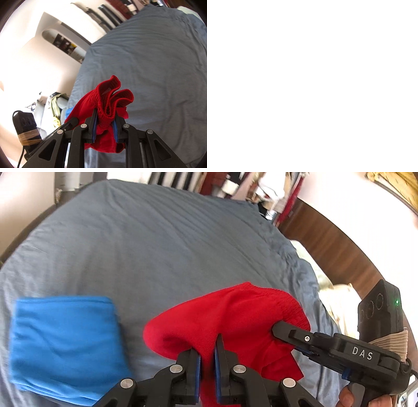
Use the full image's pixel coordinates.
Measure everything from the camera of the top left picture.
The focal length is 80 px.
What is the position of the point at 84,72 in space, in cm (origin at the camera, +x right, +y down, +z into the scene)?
(-23.6, -19.5, 89.1)

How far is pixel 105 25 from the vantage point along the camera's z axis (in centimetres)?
125.9

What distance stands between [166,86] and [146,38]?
0.39m

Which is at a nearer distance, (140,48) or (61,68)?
(140,48)

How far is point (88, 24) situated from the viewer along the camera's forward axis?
1.27 m

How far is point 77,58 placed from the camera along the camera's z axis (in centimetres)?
335.1

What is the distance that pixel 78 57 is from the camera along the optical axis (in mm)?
3363

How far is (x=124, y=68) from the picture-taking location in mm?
456

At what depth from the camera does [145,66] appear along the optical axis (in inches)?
13.90

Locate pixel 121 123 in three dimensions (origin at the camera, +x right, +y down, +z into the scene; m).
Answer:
(0.019, 0.039, 0.083)

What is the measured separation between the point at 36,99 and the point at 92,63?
160.0cm

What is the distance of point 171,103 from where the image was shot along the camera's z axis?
207 mm

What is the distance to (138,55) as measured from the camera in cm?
41.8

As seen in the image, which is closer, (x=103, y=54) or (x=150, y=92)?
(x=150, y=92)

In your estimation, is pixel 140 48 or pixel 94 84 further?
pixel 94 84

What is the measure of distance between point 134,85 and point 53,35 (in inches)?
148.41

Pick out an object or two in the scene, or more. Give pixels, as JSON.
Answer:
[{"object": "red pants", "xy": [110, 98]}]

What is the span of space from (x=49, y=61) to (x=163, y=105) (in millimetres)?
2491
